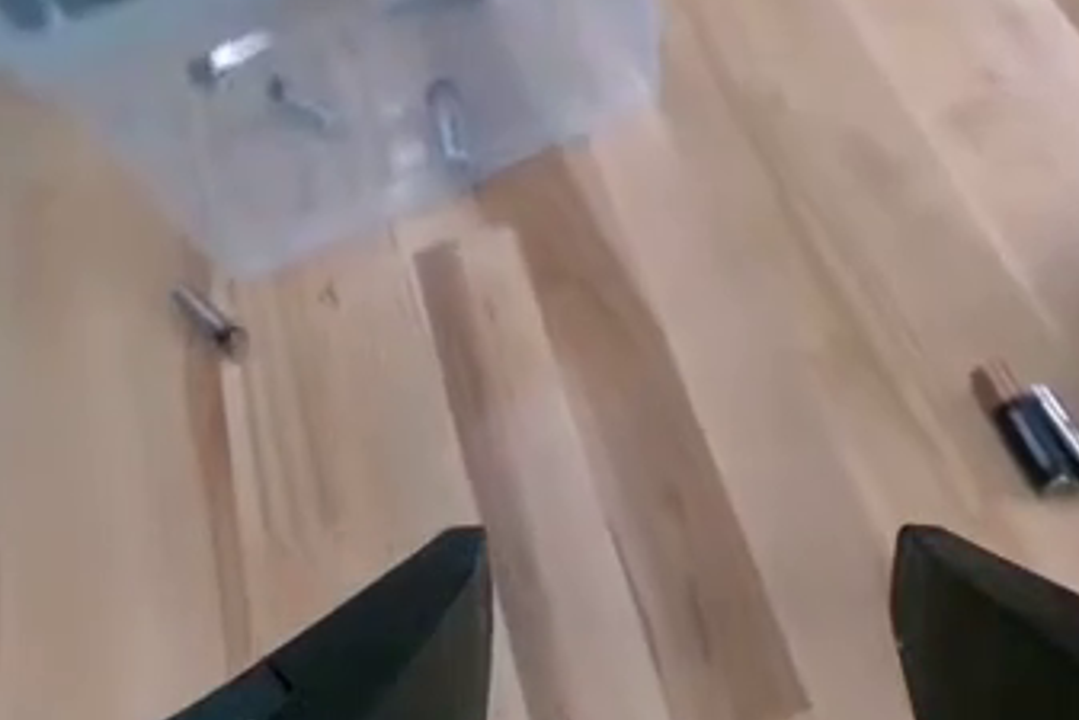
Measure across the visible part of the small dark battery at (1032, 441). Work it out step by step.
Real size ≈ 5.2 cm
Edges: (989, 366), (1061, 491)
Apparent size = √((1061 − 989)² + (491 − 366)²) = 144 px
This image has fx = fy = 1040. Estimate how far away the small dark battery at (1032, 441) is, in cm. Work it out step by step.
Depth = focal length × real size ÷ apparent size = 1040 × 5.2 ÷ 144 = 37.6 cm
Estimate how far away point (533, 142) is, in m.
0.459
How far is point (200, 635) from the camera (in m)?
0.369
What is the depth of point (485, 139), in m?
0.441
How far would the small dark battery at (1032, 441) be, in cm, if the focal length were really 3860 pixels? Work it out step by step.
Depth = focal length × real size ÷ apparent size = 3860 × 5.2 ÷ 144 = 139.4 cm
